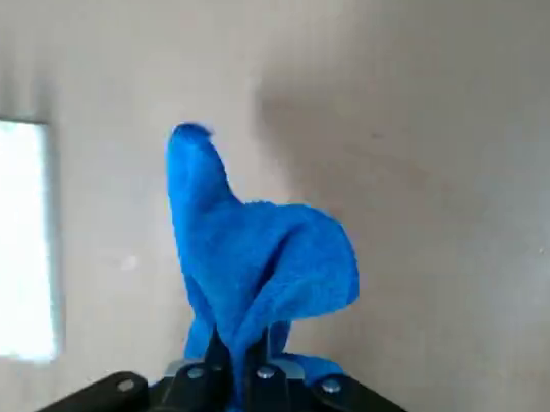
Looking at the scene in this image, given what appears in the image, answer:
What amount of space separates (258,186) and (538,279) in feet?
0.846

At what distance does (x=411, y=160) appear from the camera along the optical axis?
1.090 feet

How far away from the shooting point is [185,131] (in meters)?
0.178

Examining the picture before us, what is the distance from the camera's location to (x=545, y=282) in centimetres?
34.8

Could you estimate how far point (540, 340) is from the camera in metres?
0.361

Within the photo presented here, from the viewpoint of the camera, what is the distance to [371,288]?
1.185 ft

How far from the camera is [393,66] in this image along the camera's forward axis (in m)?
0.317

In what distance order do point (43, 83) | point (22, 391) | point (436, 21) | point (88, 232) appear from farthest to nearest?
point (22, 391) > point (88, 232) > point (43, 83) > point (436, 21)

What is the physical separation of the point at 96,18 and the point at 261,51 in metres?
0.142

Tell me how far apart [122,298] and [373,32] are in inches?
13.02

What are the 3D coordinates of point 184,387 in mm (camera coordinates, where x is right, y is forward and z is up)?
(-23, 100, -47)

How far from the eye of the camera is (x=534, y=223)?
0.337 m

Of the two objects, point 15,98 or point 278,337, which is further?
point 15,98

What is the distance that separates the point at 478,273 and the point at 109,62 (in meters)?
0.369

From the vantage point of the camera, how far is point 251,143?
34.0cm

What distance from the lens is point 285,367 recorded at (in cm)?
11.8

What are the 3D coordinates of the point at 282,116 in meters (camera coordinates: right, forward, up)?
(0.006, 0.333, 0.075)

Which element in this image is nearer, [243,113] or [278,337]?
[278,337]

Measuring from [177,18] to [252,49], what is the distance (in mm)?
66

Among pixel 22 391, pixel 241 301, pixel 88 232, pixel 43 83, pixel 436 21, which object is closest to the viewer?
pixel 241 301

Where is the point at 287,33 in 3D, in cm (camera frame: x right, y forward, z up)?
(1.0, 31.8, 13.8)

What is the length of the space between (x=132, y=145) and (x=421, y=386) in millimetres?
353
